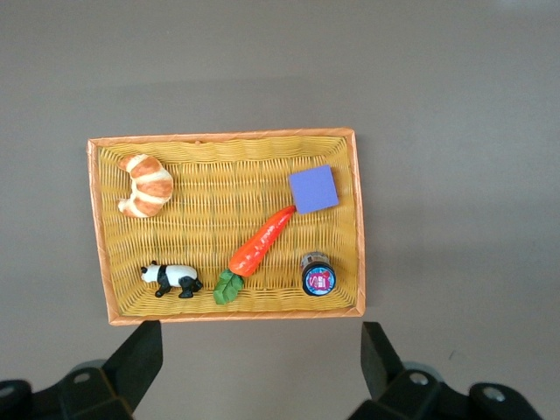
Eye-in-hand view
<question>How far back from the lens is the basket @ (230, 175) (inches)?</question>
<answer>21.9 inches from the camera.</answer>
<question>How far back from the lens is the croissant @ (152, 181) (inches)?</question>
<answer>20.0 inches from the camera.</answer>
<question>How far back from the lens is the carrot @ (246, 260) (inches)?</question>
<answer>20.8 inches from the camera.</answer>
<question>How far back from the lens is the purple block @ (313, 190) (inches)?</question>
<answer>19.5 inches from the camera.</answer>
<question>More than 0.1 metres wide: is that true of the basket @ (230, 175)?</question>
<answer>Yes</answer>
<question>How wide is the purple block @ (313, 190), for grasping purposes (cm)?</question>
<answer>6.4 centimetres or so.</answer>
